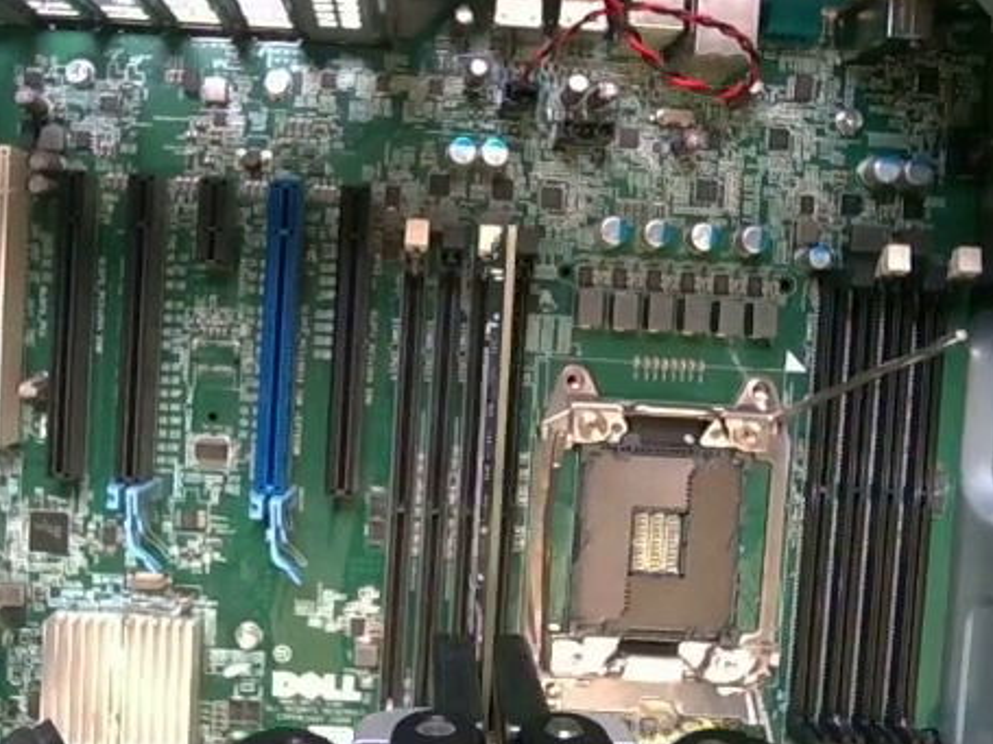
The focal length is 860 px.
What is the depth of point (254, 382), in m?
0.257
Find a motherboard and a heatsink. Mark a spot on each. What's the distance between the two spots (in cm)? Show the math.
Motherboard: at (315, 363), depth ≈ 25.7 cm
Heatsink: at (121, 673), depth ≈ 25.2 cm
Offset in the image plane ≈ 10.8 cm
Depth offset = 25.7 - 25.2 = 0.5 cm
Straight-line distance = √(offset in the image plane² + depth offset²) = √(10.8² + 0.5²) = 10.8 cm
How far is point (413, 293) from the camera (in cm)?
25.2
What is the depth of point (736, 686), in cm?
25.6
